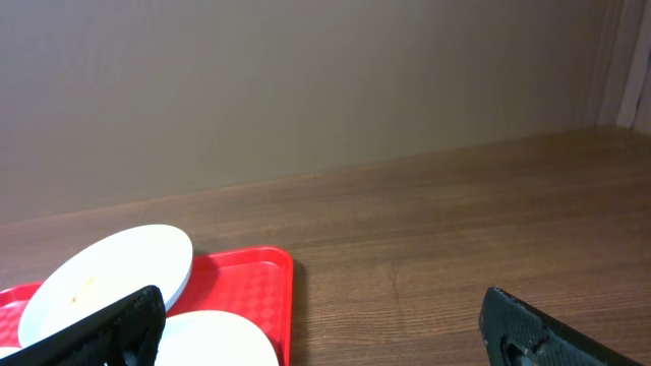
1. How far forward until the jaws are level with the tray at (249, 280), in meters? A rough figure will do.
Approximately 0.23m.
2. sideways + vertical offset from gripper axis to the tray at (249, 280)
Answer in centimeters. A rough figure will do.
Left: 9cm, then down: 19cm.
